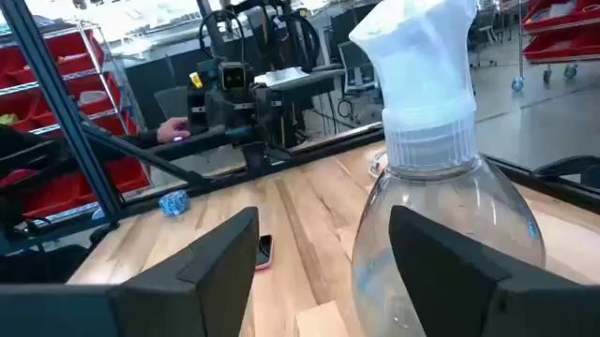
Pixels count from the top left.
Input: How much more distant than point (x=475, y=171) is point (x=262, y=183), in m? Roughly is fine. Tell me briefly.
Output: By about 0.59 meters.
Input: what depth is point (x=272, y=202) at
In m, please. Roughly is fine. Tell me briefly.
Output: It's about 0.59 meters away.
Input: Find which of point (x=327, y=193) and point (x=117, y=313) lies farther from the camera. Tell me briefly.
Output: Point (x=327, y=193) is the farther one.
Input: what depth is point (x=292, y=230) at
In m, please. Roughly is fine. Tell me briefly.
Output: Somewhere near 0.47 meters.
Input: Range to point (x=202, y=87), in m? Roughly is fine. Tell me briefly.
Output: About 0.61 meters from the camera.
